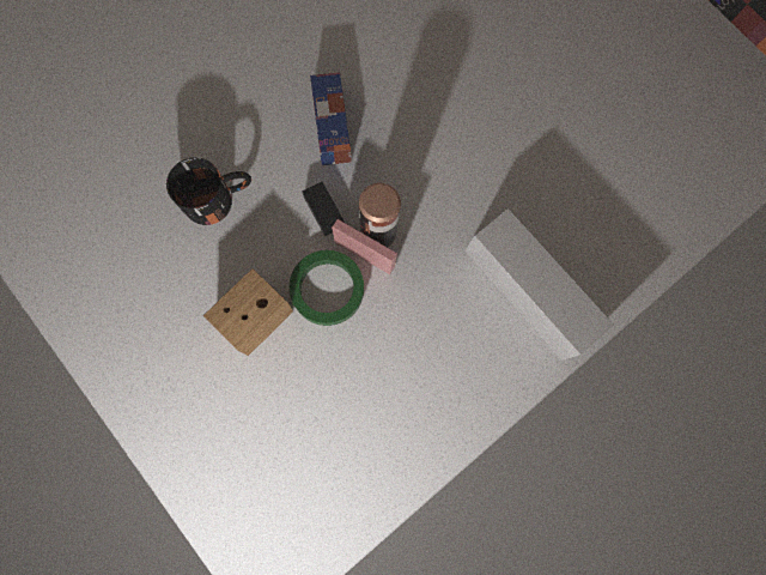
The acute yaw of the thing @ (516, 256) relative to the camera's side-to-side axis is 50°.
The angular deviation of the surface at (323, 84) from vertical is 90°.
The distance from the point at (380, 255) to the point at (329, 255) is 3.3 inches.
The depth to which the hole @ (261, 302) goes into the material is 0.9 inches.
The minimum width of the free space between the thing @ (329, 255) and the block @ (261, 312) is 0.2 inches.
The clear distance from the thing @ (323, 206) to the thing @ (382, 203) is 0.9 inches.
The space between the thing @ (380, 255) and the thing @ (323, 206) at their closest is 0.3 inches.
